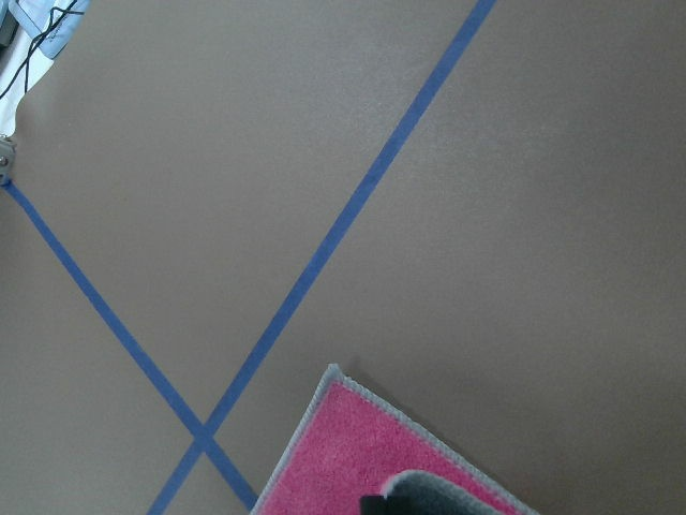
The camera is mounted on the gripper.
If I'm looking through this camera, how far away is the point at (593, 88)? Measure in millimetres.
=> The camera is 233 mm from the point at (593, 88).
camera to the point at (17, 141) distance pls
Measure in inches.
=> Maybe 19.6 in.
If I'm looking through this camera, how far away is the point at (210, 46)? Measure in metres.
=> Roughly 0.381 m from the viewpoint.
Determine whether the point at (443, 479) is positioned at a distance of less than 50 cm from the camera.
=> yes
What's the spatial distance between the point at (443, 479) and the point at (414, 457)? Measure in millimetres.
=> My estimate is 16 mm.
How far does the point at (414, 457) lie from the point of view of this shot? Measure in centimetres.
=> Close to 23.1 cm.
